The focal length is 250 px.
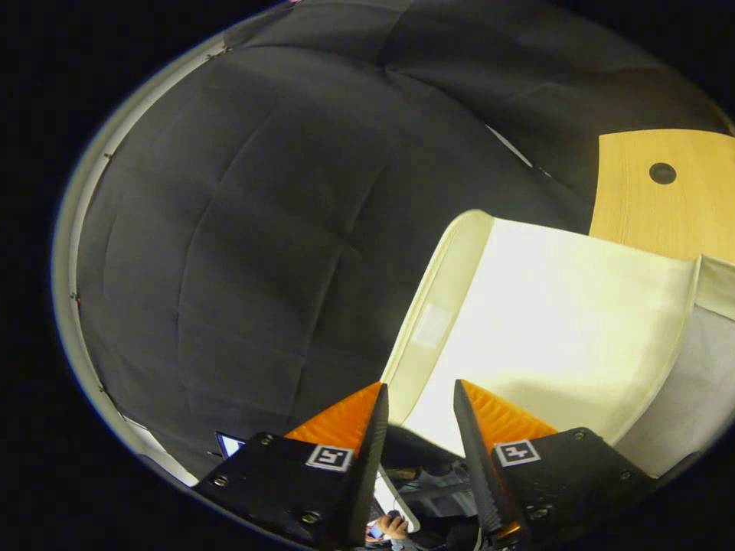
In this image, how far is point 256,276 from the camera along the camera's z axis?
59.4 centimetres

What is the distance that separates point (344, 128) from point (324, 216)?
28.5 cm

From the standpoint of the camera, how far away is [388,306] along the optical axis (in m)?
0.67

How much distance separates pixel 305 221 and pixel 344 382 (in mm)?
513

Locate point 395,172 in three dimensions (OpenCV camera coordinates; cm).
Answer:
(6.1, -31.0, 60.6)

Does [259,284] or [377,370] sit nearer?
[259,284]

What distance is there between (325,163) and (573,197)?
0.83 m

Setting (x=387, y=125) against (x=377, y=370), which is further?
(x=377, y=370)

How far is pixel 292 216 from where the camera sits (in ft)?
1.98

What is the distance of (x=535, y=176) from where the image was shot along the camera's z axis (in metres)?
0.60

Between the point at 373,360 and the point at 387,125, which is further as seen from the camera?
the point at 373,360

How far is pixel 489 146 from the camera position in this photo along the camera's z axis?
0.57 metres

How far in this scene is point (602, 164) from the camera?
287 mm

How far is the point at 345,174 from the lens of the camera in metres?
0.60

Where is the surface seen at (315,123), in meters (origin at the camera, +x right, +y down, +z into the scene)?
(-0.164, -0.461, 0.547)

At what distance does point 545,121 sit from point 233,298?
3.144 ft

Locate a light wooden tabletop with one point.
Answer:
[687,214]

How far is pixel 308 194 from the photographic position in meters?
0.60
